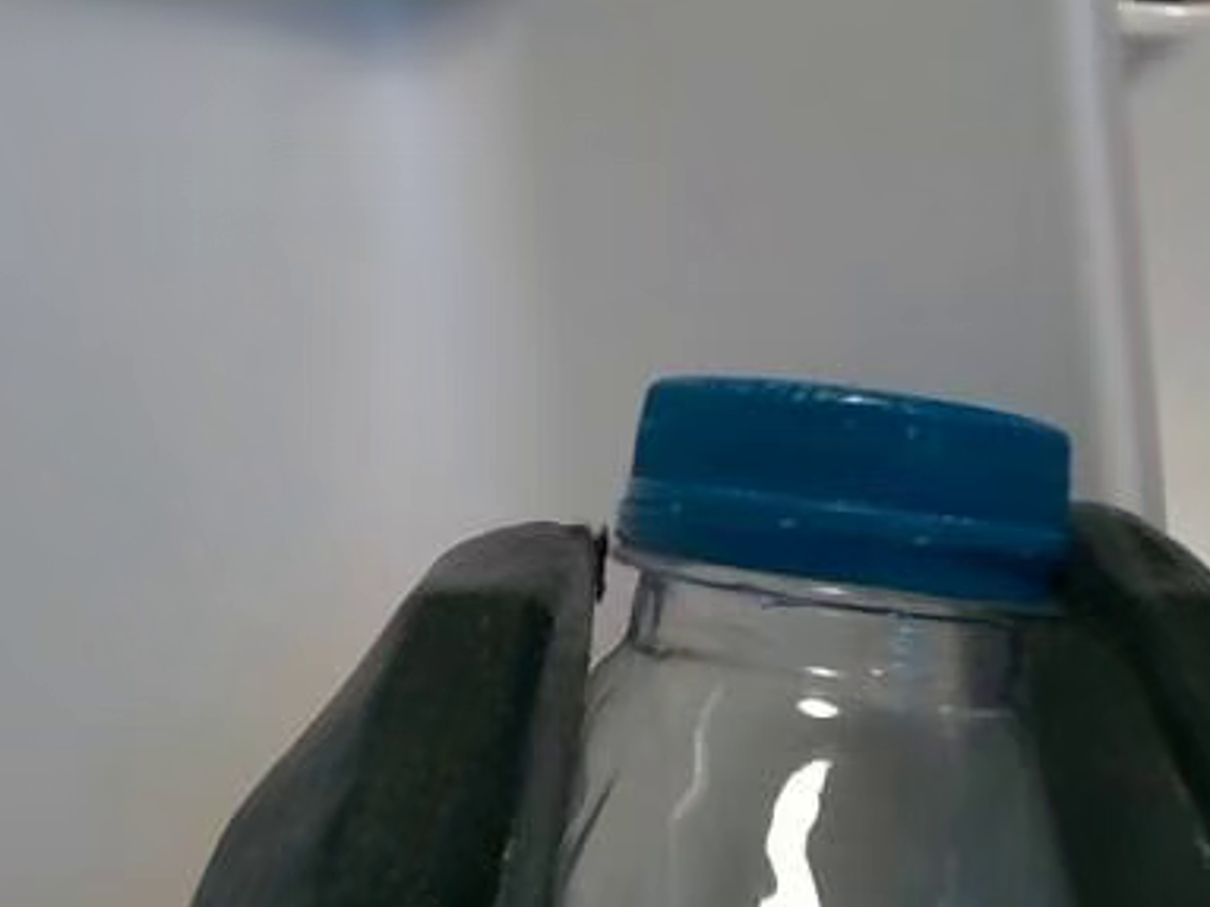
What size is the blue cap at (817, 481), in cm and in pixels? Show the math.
True size ≈ 2.9 cm
Edges: (636, 455), (1068, 517)
Size in pixels = √((1068 - 636)² + (517 - 455)²) = 436 px
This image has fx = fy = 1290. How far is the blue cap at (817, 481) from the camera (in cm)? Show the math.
Distance from the camera = focal length · true size / size in pixels = 1290 · 2.9 / 436 = 8.6 cm
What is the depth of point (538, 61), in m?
0.13
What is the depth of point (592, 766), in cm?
8.3
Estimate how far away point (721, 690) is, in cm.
8.4
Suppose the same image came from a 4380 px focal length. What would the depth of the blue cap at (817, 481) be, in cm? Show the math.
Distance from the camera = focal length · true size / size in pixels = 4380 · 2.9 / 436 = 29.1 cm
